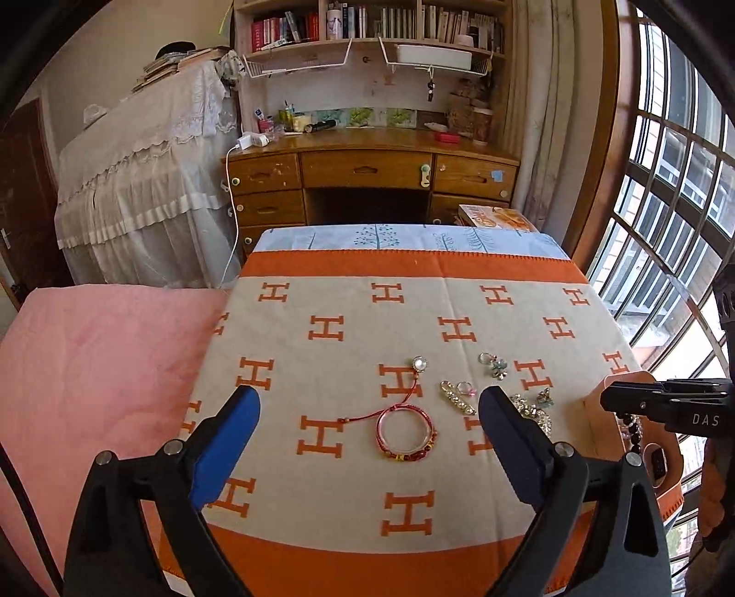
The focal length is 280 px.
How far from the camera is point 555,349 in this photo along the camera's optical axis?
33.2 centimetres

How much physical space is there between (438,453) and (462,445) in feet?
0.089

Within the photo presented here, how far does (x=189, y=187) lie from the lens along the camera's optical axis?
3.007ft

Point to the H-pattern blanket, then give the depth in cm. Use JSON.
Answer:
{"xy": [322, 257], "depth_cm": 48.4}

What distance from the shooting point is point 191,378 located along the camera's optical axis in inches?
17.90

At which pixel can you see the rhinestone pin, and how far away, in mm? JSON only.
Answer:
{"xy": [457, 397], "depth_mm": 293}

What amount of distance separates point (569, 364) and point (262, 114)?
5.106 ft

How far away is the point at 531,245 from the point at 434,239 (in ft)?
0.736

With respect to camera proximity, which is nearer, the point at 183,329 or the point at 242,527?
the point at 242,527

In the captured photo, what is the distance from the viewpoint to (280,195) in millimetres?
1040

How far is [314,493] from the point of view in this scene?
224mm

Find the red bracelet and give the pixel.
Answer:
(407, 434)

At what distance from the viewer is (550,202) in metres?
0.886

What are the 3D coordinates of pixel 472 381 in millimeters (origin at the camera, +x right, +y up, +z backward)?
(125, -82, -308)

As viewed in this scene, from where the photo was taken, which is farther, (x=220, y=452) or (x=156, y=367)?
(x=156, y=367)

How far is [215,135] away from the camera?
0.940 metres

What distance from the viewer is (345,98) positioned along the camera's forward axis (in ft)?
3.798

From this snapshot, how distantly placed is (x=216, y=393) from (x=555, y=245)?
70.8cm

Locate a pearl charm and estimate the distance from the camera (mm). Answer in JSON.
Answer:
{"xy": [419, 364], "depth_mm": 325}

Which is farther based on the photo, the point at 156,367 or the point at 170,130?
the point at 170,130

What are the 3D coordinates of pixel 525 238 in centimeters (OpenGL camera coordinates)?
(35.7, 16.4, -54.5)
